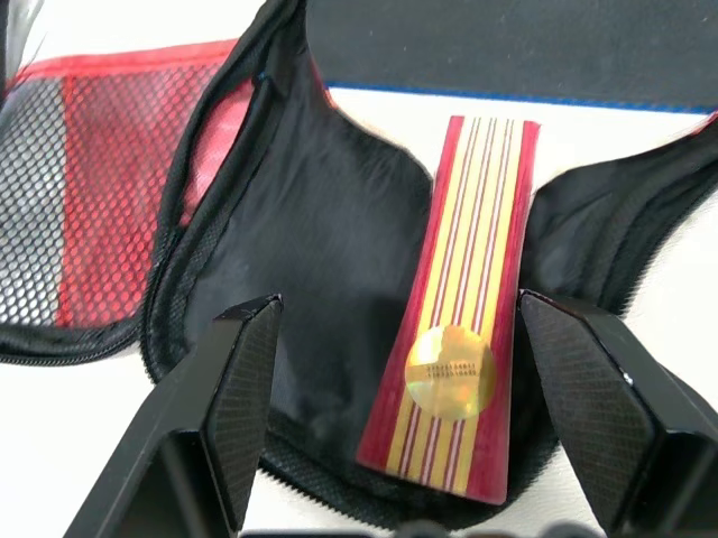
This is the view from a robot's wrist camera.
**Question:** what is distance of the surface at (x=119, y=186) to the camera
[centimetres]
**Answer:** 16.2 centimeters

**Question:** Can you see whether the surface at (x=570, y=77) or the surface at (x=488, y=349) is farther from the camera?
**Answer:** the surface at (x=570, y=77)

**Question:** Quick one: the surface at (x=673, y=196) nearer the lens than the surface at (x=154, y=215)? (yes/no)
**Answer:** yes

